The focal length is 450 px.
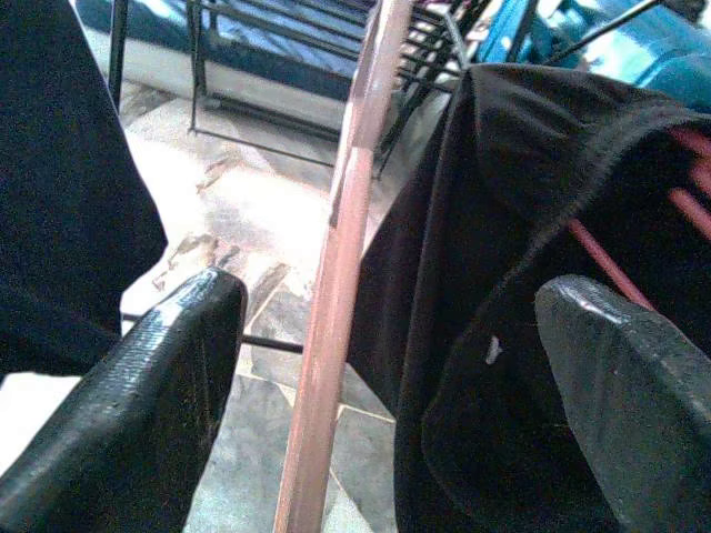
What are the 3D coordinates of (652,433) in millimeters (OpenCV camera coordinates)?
(43, 25, 65)

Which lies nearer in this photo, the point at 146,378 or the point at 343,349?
the point at 146,378

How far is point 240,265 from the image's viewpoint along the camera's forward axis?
98.0 centimetres

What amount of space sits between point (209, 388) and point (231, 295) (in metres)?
0.02

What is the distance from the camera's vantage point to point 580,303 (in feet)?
0.28

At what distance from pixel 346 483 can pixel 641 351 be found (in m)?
0.80

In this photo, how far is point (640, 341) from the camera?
0.07 m

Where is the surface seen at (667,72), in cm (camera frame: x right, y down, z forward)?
(40.8, -24.7, 58.1)

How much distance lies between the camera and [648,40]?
602 mm

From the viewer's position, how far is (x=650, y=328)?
0.07 m

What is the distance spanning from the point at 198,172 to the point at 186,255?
0.27 meters

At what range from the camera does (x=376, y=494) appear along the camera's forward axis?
782mm

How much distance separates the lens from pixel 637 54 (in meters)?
0.60

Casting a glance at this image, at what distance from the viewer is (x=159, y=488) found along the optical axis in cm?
6.4

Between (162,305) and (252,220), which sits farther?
(252,220)

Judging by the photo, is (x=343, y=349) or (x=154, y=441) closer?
(x=154, y=441)

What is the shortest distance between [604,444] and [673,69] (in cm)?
69.1
